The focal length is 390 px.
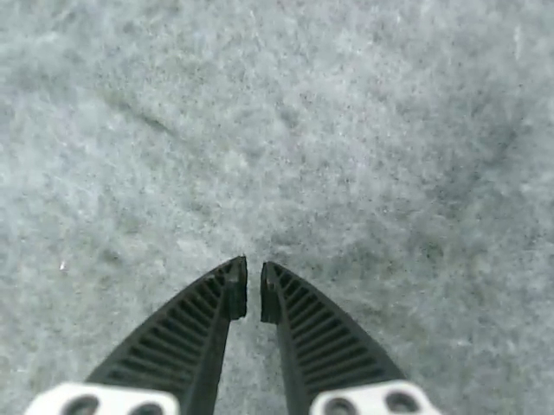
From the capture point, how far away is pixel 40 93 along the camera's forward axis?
144mm

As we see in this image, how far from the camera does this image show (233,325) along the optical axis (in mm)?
136

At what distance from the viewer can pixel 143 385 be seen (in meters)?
0.079

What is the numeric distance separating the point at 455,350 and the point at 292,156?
0.301 ft

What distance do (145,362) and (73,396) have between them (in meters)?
0.016

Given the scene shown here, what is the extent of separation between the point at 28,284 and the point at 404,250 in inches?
5.26

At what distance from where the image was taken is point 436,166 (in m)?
0.148

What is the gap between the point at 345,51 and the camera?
0.496ft

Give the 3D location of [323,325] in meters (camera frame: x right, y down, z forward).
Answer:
(0.010, 0.030, 0.098)

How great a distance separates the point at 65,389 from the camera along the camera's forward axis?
72mm

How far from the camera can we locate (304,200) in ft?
0.473

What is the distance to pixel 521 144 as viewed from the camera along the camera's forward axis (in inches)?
5.90

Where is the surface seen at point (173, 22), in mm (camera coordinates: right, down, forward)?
(-43, -71, 149)

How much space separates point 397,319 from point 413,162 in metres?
0.059

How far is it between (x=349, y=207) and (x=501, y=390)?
8.5cm

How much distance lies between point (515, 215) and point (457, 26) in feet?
0.253

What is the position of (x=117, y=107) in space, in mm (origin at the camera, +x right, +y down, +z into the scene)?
(-62, -37, 144)

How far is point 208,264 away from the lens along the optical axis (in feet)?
0.457
